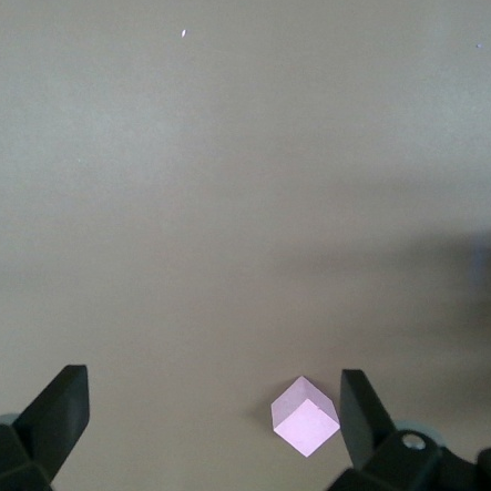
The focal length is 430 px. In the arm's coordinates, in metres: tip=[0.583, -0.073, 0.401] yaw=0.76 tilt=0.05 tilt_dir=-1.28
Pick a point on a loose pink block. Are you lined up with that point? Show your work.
Loose pink block: pixel (304, 417)
Spot straight below the gripper: (241, 235)
Offset right in the image ≈ 0.076 m
Offset up in the image ≈ -0.228 m
Image right, in the arm's axes = (cos(yaw), sin(yaw)) = (cos(0.76), sin(0.76)) = (0.725, 0.689)
Image up, in the arm's axes = (-sin(yaw), cos(yaw)) = (-0.689, 0.725)
Move = offset right × image right + offset up × image up = 0.076 × (0.725, 0.689) + (-0.228) × (-0.689, 0.725) = (0.212, -0.113) m
New position = tip + move = (0.583, -0.073) + (0.212, -0.113) = (0.795, -0.186) m
Length of the move = √(0.212² + (-0.113)²) = 0.240 m
Lined up (within 0.02 m)? 0.240 ≥ 0.02, so no
